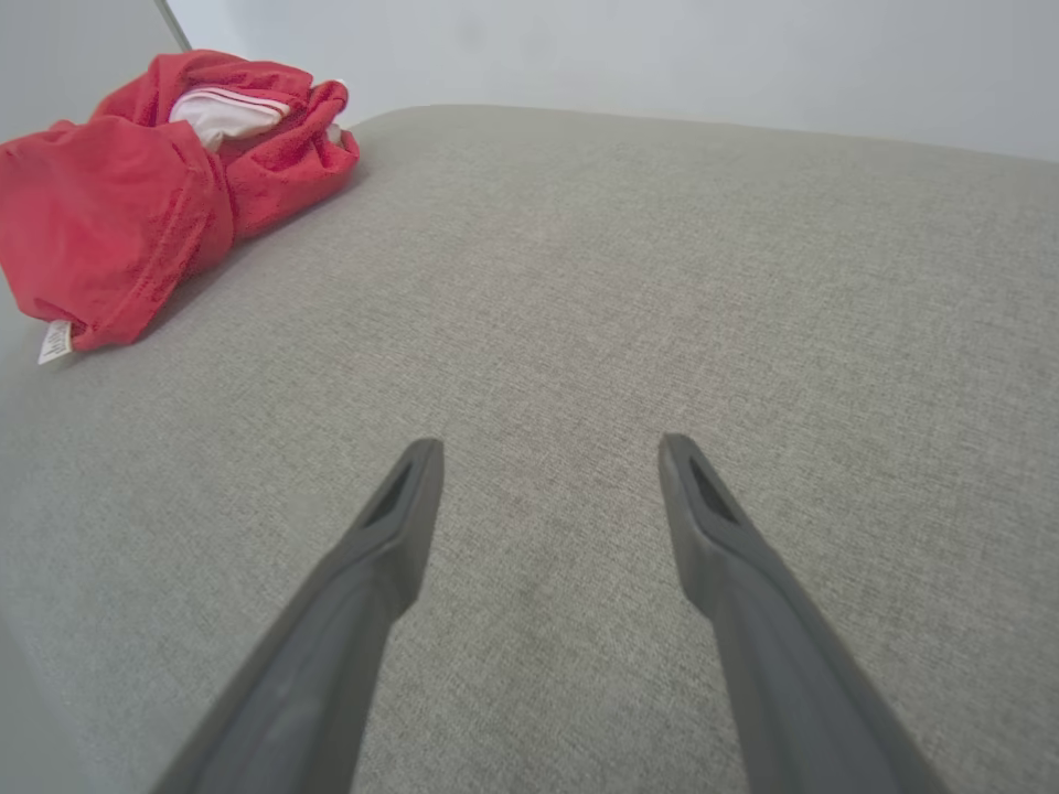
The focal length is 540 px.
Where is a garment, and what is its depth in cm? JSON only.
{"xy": [108, 210], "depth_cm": 28.2}
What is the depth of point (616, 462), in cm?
18.0
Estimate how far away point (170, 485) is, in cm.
23.1
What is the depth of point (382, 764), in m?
0.147
